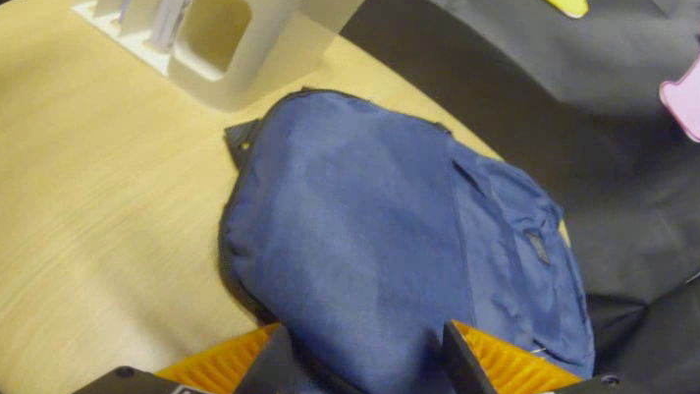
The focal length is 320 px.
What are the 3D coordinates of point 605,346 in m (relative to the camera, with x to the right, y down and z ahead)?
(0.702, 0.458, 0.589)

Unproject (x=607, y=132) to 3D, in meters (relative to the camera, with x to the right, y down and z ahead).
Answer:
(0.551, -0.172, 0.527)

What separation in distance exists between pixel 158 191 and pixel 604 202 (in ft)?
2.797

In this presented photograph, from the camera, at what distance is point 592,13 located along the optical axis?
40.8cm

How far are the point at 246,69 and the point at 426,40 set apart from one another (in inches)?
19.37

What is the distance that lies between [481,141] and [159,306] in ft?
2.304

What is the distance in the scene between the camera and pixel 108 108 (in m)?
0.228

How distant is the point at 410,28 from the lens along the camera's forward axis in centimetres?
60.9

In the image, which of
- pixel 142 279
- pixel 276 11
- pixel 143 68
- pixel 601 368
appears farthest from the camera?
pixel 601 368

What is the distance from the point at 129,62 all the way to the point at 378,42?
1.789 feet

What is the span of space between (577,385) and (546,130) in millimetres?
686

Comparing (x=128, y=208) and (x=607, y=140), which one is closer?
(x=128, y=208)

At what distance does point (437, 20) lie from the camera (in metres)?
0.571

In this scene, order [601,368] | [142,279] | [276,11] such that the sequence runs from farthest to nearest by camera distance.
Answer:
1. [601,368]
2. [276,11]
3. [142,279]

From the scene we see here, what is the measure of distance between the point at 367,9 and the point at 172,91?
52.8 cm

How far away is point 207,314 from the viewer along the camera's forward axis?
0.600ft

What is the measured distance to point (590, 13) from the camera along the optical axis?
1.346 ft

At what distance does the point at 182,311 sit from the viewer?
0.175 meters

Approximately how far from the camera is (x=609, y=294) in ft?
2.226

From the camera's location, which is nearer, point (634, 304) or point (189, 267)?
point (189, 267)

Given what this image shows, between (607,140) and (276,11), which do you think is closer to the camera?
(276,11)

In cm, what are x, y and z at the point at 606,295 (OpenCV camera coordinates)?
(74.7, 31.4, 68.4)

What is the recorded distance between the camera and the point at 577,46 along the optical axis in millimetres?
466
